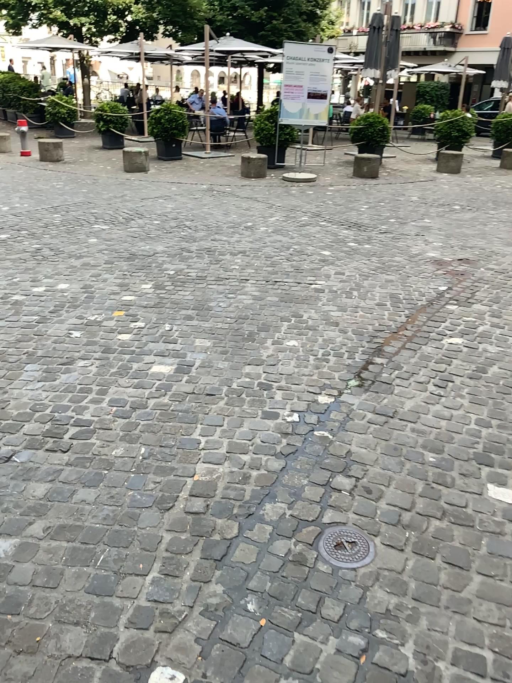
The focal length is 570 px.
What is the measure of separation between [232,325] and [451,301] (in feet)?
5.86

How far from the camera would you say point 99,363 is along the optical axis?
3396 mm

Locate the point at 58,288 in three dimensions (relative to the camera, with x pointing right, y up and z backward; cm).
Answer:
(-162, 38, -468)

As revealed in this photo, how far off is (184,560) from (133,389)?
1.31 meters

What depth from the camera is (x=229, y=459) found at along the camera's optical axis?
252cm

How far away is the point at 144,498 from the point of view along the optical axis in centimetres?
224

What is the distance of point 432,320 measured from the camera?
4152 millimetres

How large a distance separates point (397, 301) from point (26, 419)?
9.48ft

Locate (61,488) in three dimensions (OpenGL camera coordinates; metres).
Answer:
(-0.78, -0.62, -2.29)

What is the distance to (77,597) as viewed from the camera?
5.83 ft

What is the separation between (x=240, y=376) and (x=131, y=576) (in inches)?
60.7

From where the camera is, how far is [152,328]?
12.9 ft

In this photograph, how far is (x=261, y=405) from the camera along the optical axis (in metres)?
2.96

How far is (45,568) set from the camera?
1.88 m

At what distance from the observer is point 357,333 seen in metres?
3.92

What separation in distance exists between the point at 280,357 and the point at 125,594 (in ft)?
6.35

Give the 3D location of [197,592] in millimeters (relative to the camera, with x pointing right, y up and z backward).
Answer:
(-185, -828, -1820)
